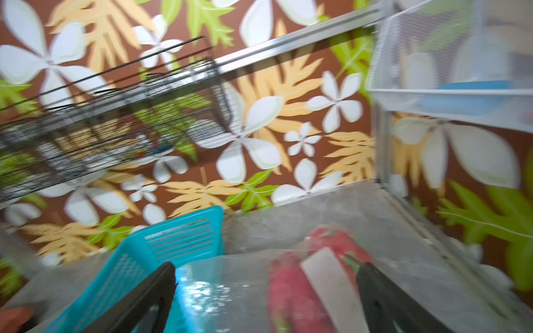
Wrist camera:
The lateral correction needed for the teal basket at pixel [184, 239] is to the left.
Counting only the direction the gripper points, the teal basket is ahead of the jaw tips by twenty-eight centimetres.
